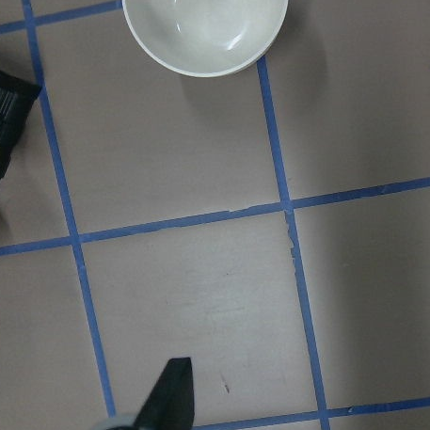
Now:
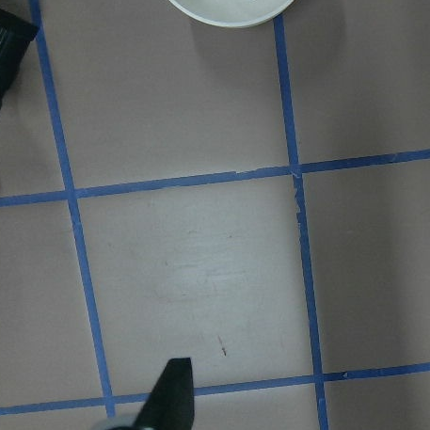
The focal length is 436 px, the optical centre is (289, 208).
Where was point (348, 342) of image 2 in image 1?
[351, 377]
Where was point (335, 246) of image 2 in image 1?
[331, 280]
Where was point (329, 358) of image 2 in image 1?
[333, 393]
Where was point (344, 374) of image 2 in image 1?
[349, 409]
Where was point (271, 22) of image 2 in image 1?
[255, 66]
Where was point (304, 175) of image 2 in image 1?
[295, 211]
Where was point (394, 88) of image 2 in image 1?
[380, 121]
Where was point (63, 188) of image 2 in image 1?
[68, 234]
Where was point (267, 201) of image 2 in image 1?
[261, 238]
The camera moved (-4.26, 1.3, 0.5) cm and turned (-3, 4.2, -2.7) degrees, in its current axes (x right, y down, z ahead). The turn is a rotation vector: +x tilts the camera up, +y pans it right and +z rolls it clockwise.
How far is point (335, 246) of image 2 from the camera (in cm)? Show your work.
Match in image 1: (331, 280)
Lens distortion: small
With the camera's turn undone = (331, 280) rotated by (3, -4.2, 2.7) degrees = (296, 258)
Parallax in x = 296 − 335 = -39 px
Pixels from centre = 296 − 289 = 7 px
Depth = (focal length × move right − pixels from centre × move ahead) ÷ parallax = (436 × (-4.26) − 7 × 0.5) ÷ (-39) = (-1857.36 − 3.5) ÷ (-39) = -1860.86 ÷ (-39) = 47.7 cm
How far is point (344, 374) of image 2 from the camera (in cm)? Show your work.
Match in image 1: (349, 409)
Lens distortion: small
With the camera's turn undone = (349, 409) rotated by (3, -4.2, 2.7) degrees = (307, 383)
Parallax in x = 307 − 344 = -37 px
Pixels from centre = 307 − 289 = 18 px
Depth = (focal length × move right − pixels from centre × move ahead) ÷ parallax = (436 × (-4.26) − 18 × 0.5) ÷ (-37) = (-1857.36 − 9) ÷ (-37) = -1866.36 ÷ (-37) = 50.4 cm
